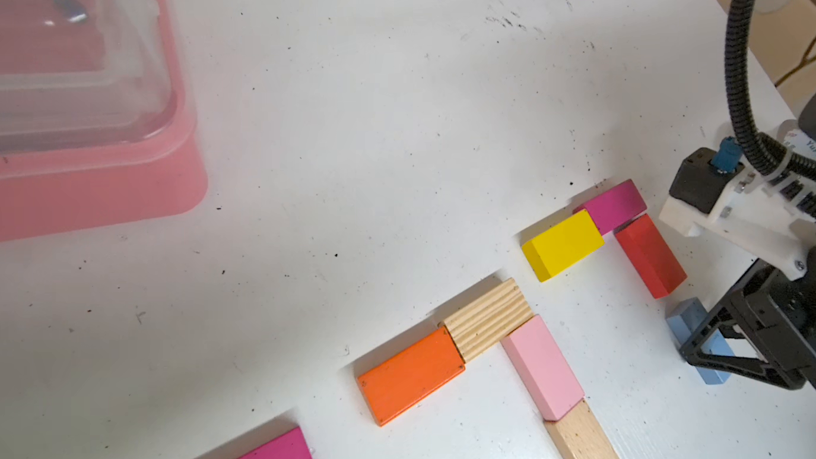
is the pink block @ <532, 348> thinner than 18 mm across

No.

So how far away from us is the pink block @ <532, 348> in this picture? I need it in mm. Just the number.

261

